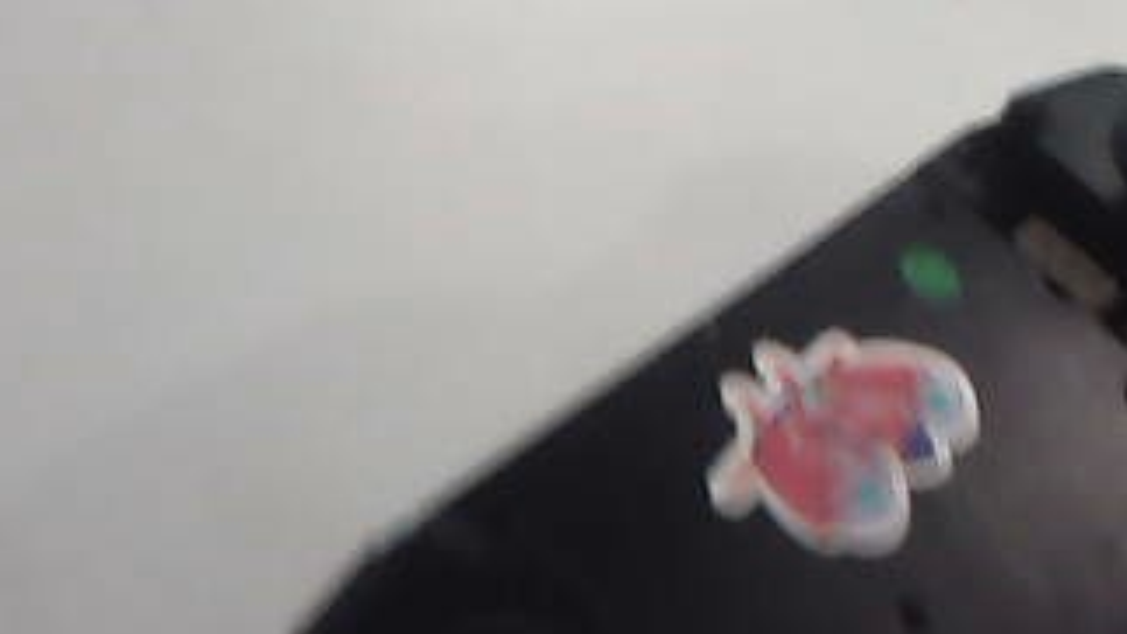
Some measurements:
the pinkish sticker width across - 1.3 in.
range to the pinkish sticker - 9.5 in.
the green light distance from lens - 10.5 in.
